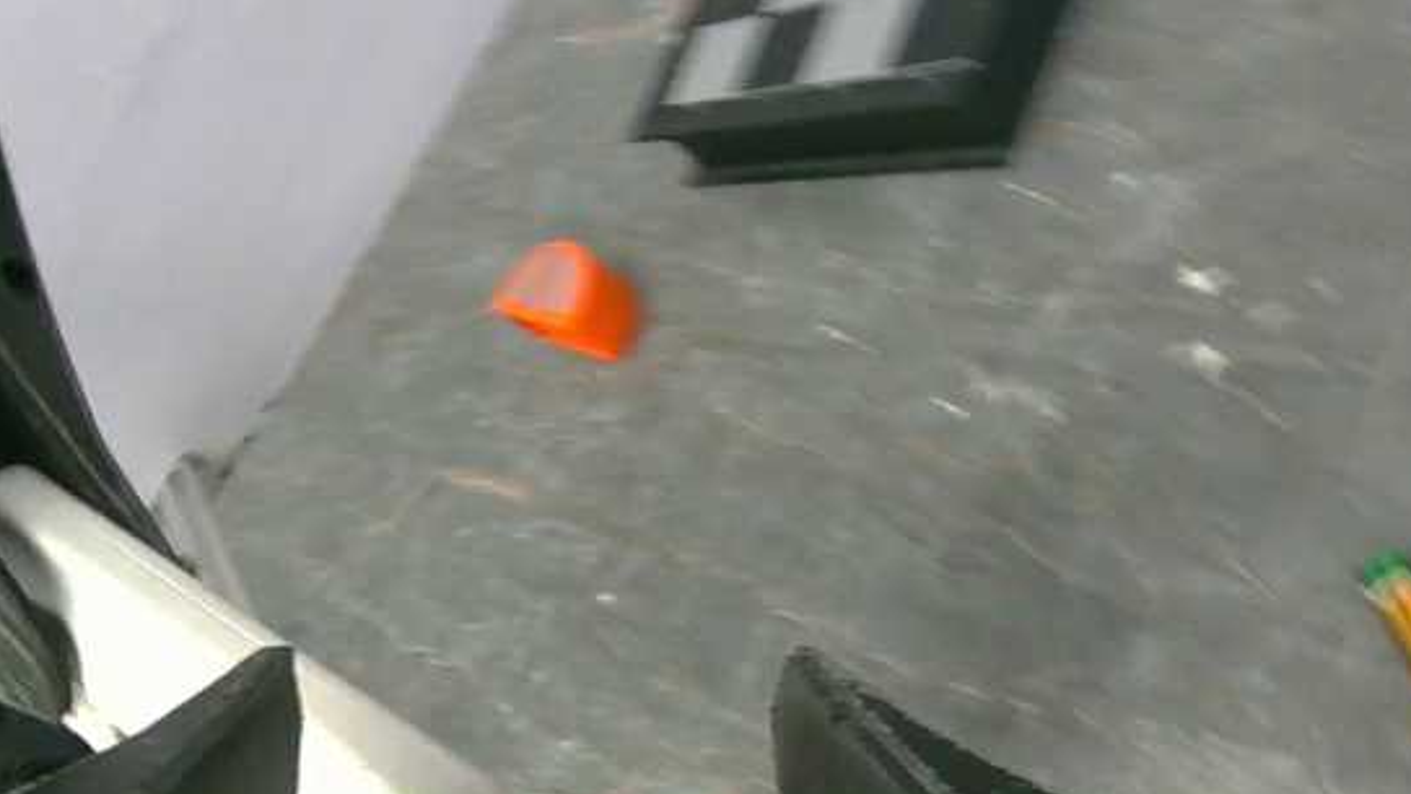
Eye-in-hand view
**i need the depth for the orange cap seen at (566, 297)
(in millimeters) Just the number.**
474

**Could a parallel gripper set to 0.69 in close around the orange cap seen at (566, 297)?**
no

